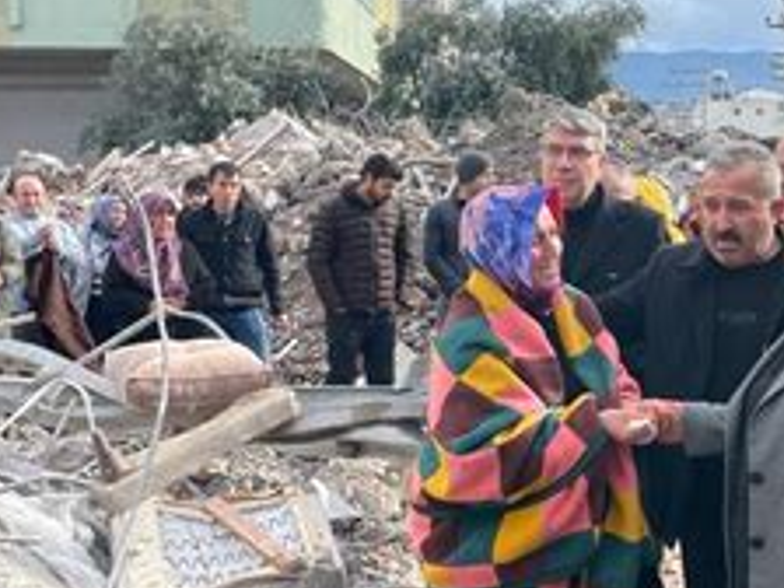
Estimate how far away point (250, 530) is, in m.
4.795
